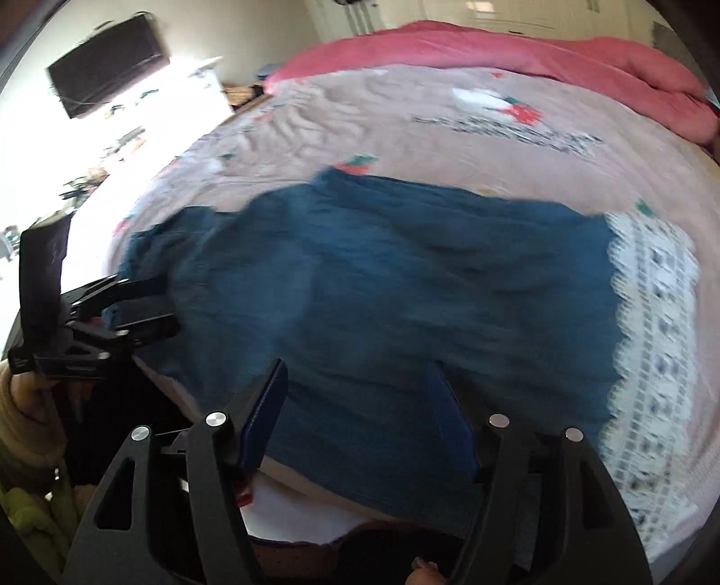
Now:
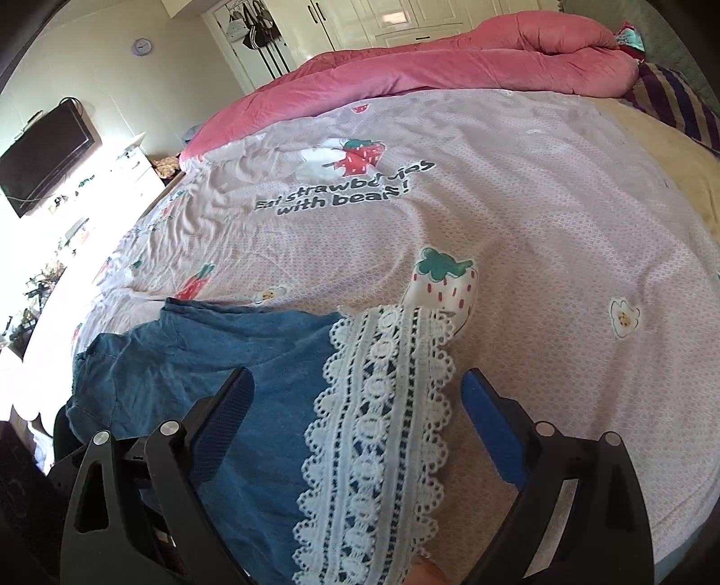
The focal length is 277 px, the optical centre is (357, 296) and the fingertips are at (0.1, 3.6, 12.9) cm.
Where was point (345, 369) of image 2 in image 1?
[633, 258]
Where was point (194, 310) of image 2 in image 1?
[385, 184]
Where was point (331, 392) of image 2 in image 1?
[624, 276]
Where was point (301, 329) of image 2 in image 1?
[560, 220]
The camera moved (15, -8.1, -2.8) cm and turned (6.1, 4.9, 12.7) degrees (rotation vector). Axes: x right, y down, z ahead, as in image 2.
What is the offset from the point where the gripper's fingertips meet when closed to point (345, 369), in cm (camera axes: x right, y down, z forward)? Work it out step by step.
Match in image 1: (633, 258)
Lens distortion: too large to triangulate
Depth ≈ 13.8 cm
Right of the camera = (x - centre x) × depth / focal length = (345 - 357) × 13.8 / 277 = -0.6 cm
Down from the camera = (y - centre y) × depth / focal length = (369 - 296) × 13.8 / 277 = 3.6 cm
From the fingertips = (right, down, depth) - fingertips = (-0.6, 3.6, 13.8) - (0.1, 3.6, 12.9) = (-0.7, 0.0, 0.9) cm
Would the fingertips close on that exact spot? maybe
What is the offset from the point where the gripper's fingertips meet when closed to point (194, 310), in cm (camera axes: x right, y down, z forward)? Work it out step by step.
Match in image 1: (385, 184)
Lens distortion: too large to triangulate
Depth ≈ 24.2 cm
Right of the camera ≈ -16.4 cm
Down from the camera ≈ 1.4 cm
From the fingertips = (right, down, depth) - fingertips = (-16.4, 1.4, 24.2) - (0.1, 3.6, 12.9) = (-16.5, -2.2, 11.3) cm
Would the fingertips close on that exact spot? no
